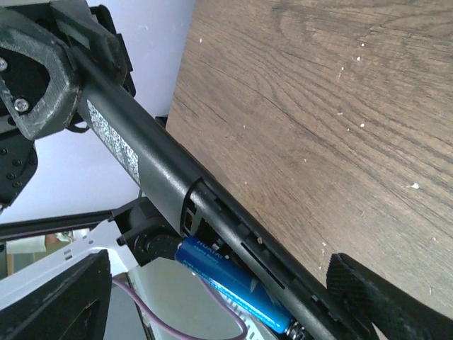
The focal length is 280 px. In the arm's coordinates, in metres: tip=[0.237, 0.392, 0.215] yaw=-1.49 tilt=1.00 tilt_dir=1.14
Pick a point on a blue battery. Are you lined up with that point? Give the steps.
Blue battery: at (217, 270)
Spot straight below the gripper: (436, 212)
Gap right in the picture ≈ 0.007 m (measured parallel to the ground, though from here the point appears left of the landing spot)
Gap up in the picture ≈ 0.004 m
Picture right, in the arm's axes = (cos(yaw), sin(yaw)) = (cos(-1.49), sin(-1.49)) = (0.081, -0.997)
Picture up, in the arm's axes = (-sin(yaw), cos(yaw)) = (0.997, 0.081)
Move = gap right × picture right + gap up × picture up = 0.007 × (0.081, -0.997) + 0.004 × (0.997, 0.081) = (0.005, -0.007) m
New position = tip + move = (0.237, 0.392) + (0.005, -0.007) = (0.242, 0.385) m
Distance to move = √(0.005² + (-0.007)²) = 0.009 m
Lined up (within 0.02 m)? 0.009 < 0.02, so yes
